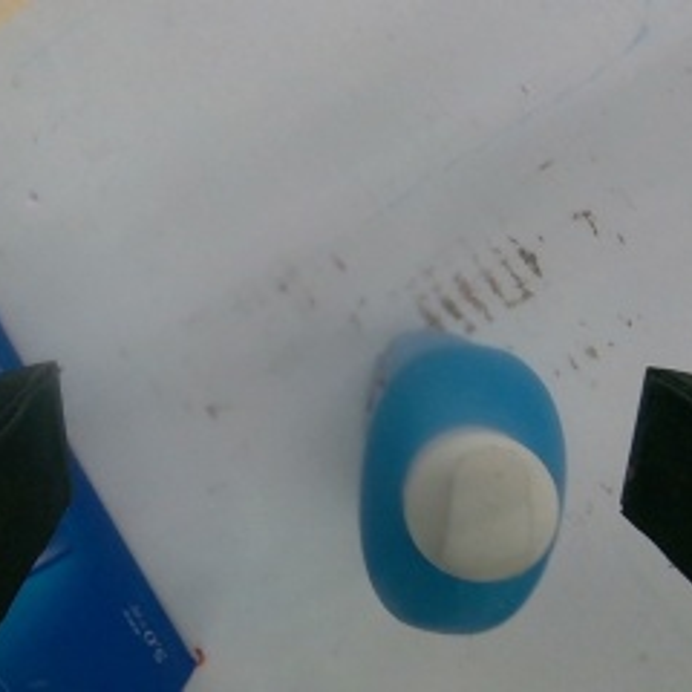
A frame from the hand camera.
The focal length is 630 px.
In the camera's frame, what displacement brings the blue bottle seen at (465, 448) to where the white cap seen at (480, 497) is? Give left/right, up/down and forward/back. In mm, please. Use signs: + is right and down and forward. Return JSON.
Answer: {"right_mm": 2, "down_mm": 10, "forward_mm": -3}
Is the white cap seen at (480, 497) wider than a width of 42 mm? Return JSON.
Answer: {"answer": false}
